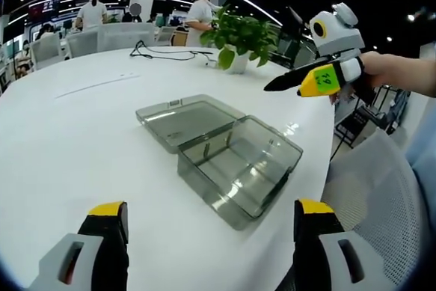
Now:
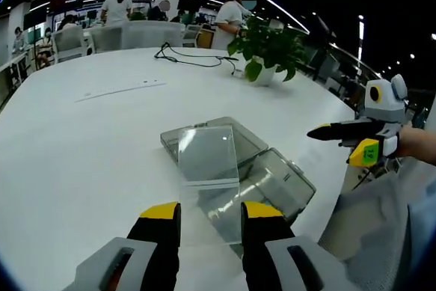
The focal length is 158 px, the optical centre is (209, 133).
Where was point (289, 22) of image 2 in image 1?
[262, 17]
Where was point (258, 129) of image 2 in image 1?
[235, 106]
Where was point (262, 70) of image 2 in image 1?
[235, 57]
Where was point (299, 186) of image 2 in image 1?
[284, 149]
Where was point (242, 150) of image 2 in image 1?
[219, 120]
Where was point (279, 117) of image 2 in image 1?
[255, 97]
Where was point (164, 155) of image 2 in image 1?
[143, 132]
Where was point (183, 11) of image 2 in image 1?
[156, 14]
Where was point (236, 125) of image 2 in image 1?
[211, 100]
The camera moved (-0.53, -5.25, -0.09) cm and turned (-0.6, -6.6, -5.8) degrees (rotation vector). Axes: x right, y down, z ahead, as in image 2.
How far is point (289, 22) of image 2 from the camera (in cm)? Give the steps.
In image 1: (262, 17)
Lens distortion: too large to triangulate
Depth by eye ≈ 394.2 cm
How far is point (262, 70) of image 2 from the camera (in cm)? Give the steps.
In image 1: (235, 57)
Lens distortion: too large to triangulate
Depth by eye ≈ 59.7 cm
